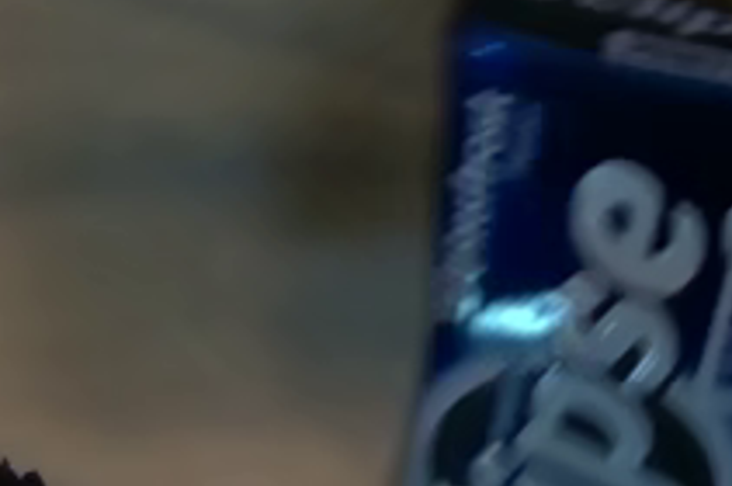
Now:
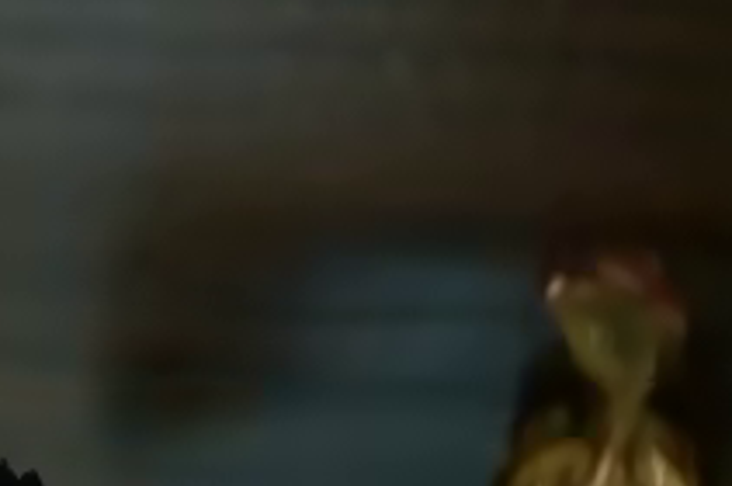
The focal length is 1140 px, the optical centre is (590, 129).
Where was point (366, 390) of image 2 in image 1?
out of view
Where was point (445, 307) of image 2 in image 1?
out of view
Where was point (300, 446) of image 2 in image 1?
out of view
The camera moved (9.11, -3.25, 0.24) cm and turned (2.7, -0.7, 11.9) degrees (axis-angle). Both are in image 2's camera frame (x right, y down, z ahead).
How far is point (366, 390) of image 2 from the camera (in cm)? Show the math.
Same point in image 1: out of view, so can't triangulate
Depth by eye ~ 10.7 cm
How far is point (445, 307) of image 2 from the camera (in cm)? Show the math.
Same point in image 1: out of view, so can't triangulate
Depth by eye ~ 10.3 cm
